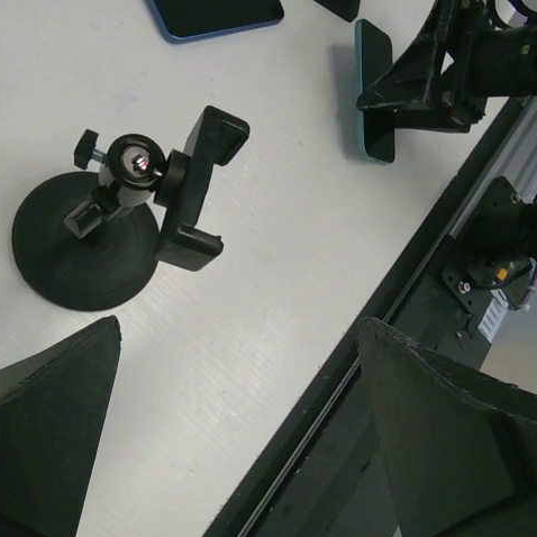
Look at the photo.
Euclidean distance to the phone at 184,19 from fingertips: 37.5 cm
